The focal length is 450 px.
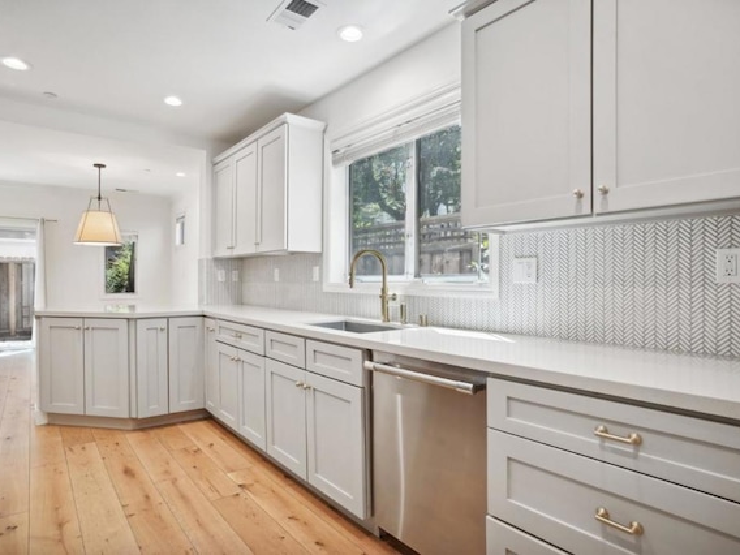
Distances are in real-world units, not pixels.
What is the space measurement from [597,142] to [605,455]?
0.92 metres

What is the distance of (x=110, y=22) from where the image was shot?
2314 millimetres

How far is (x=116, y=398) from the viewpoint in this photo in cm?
329

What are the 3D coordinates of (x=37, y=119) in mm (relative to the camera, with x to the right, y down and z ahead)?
(-2561, -1217, 3396)

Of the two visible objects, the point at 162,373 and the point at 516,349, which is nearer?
the point at 516,349

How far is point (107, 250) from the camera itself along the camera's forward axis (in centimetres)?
674

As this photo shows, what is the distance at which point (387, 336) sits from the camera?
1932 mm

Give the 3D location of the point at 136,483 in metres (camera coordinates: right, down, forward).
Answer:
(-1.28, 1.13, 2.43)

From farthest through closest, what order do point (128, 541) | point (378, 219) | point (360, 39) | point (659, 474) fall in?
1. point (378, 219)
2. point (360, 39)
3. point (128, 541)
4. point (659, 474)

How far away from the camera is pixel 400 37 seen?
2482 millimetres

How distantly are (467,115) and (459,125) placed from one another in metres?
0.61

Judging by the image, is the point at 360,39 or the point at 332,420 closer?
the point at 332,420

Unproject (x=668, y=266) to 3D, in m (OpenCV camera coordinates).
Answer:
(1.03, -0.04, 1.58)

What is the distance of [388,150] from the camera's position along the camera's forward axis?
2895 millimetres

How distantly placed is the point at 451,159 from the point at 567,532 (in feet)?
6.02

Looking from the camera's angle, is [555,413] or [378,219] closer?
[555,413]

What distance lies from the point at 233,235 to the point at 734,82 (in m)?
3.43

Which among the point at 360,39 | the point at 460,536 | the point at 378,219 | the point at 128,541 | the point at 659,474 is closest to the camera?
the point at 659,474

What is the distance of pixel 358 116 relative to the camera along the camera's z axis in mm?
2979

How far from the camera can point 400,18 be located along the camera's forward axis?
2.31 m

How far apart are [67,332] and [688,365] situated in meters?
3.77

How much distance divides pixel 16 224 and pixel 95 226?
2.33 meters

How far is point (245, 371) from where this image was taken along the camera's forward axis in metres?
2.86
